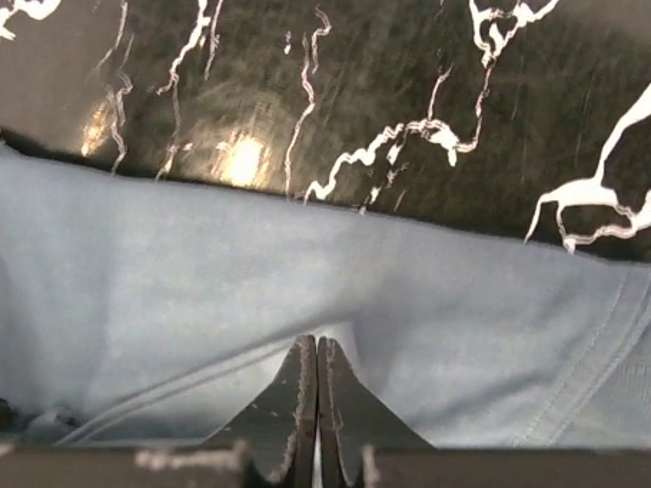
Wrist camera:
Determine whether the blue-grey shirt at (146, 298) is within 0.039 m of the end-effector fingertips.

no

